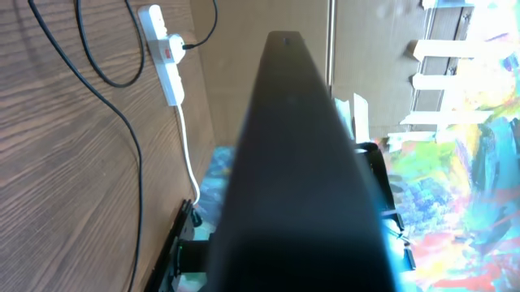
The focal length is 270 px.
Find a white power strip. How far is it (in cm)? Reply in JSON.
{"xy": [165, 45], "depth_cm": 52.0}
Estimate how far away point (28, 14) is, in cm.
26.6
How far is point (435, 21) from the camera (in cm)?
83.3
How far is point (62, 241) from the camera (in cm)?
29.2
